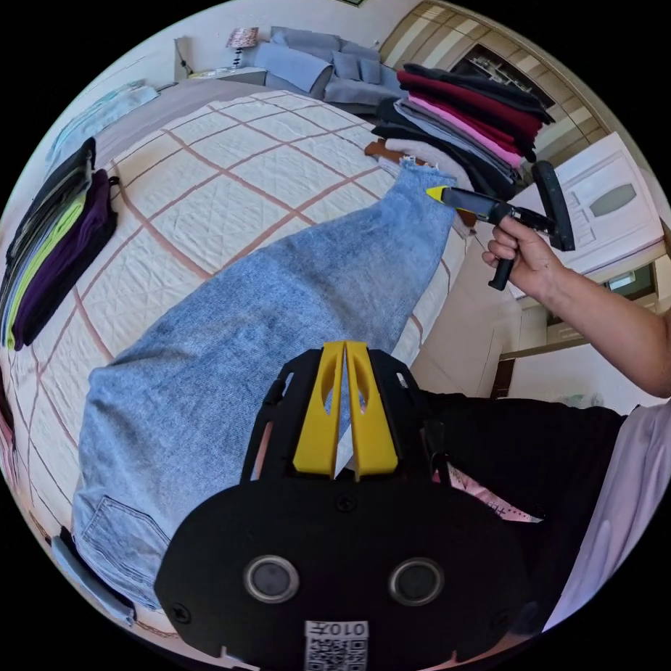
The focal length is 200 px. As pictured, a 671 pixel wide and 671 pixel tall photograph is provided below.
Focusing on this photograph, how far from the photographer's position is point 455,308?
4.368 feet

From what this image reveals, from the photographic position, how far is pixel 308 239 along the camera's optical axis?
0.289 m

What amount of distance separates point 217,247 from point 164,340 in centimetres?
15.6

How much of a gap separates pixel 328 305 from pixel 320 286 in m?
0.031

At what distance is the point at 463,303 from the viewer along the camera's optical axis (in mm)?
1378

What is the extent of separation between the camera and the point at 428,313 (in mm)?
379

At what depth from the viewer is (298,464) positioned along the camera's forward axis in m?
0.060

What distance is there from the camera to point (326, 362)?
0.107 metres

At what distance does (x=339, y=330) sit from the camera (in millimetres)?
265

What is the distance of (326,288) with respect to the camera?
0.905 feet

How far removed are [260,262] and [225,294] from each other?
0.201 feet

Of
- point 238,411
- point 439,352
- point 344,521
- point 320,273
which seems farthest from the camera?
point 439,352

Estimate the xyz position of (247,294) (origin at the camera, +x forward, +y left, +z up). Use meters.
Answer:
(0.242, 0.111, 0.052)

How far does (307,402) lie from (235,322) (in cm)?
18.5

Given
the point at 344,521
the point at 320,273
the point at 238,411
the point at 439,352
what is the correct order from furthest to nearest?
the point at 439,352
the point at 320,273
the point at 238,411
the point at 344,521

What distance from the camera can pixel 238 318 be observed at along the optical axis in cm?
23.1

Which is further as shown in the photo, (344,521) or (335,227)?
(335,227)

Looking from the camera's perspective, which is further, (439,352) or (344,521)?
(439,352)

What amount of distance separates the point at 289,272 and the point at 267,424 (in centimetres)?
22.4

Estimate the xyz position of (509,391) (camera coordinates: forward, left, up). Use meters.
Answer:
(1.198, -1.354, -0.414)

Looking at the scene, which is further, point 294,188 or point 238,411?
point 294,188

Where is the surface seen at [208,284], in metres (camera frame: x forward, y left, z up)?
(0.226, 0.160, 0.066)

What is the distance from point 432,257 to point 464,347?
3.903 feet
